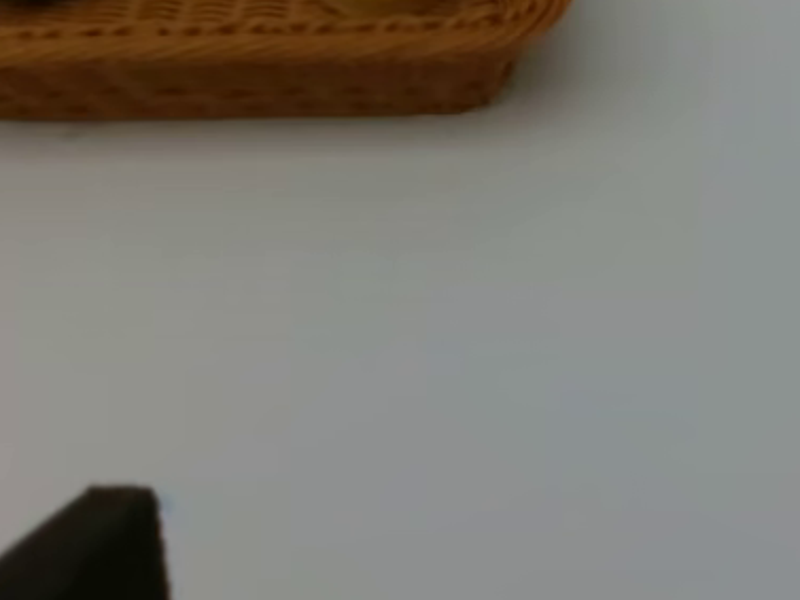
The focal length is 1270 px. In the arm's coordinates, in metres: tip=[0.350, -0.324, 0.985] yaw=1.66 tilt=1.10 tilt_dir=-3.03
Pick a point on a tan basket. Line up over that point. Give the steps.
Tan basket: at (204, 68)
Going straight down, the gripper lands: below the image
Error right in the image ≈ -0.154 m
Error up in the image ≈ 0.318 m
Image right, in the arm's axes = (cos(yaw), sin(yaw)) = (cos(1.66), sin(1.66)) = (-0.089, 0.996)
Image up, in the arm's axes = (-sin(yaw), cos(yaw)) = (-0.996, -0.089)
Move = error right · image right + error up · image up = -0.154 · (-0.089, 0.996) + 0.318 · (-0.996, -0.089) = (-0.303, -0.182) m
New position = tip + move = (0.350, -0.324) + (-0.303, -0.182) = (0.047, -0.506) m
Distance to move = √((-0.303)² + (-0.182)²) = 0.353 m
Lined up already (within 0.02 m)? 0.353 ≥ 0.02, so no
